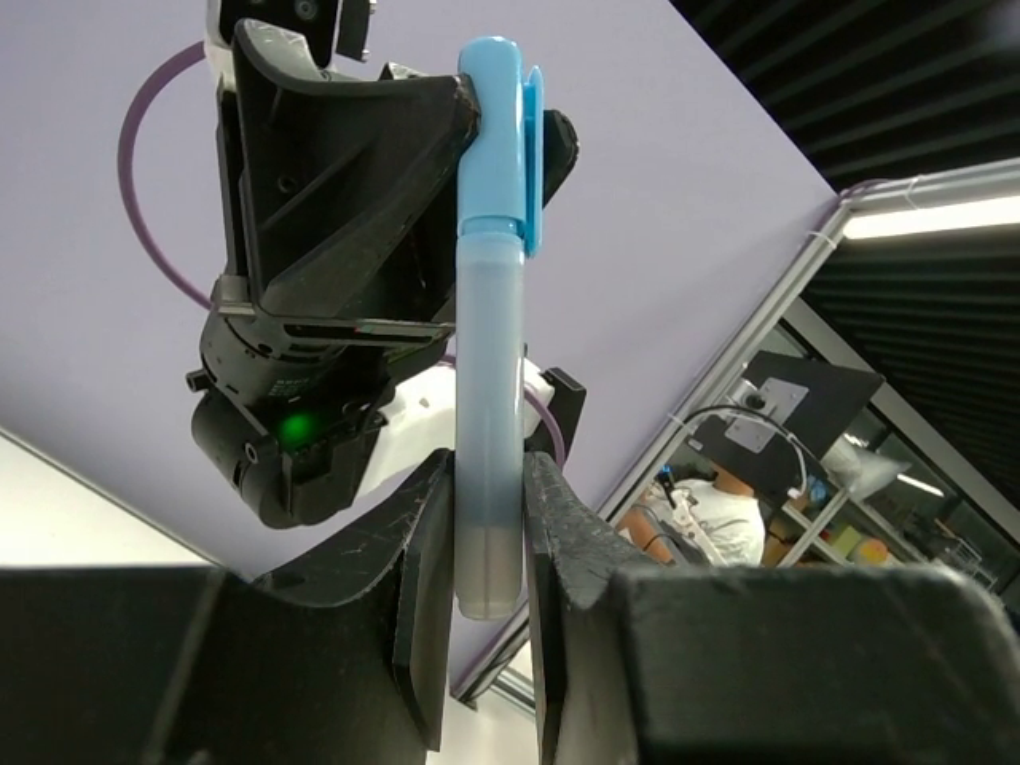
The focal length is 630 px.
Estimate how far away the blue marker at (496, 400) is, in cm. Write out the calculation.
Physical span ≈ 12.0 cm
Opposite edges: (493, 617), (502, 39)
Span in pixels = √((502 - 493)² + (617 - 39)²) = 578 px
Distance from the camera = focal length × physical span / span in pixels = 630 × 12.0 / 578 = 13.1 cm
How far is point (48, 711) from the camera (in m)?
0.030
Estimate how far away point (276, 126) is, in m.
0.174
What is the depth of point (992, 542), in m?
4.972
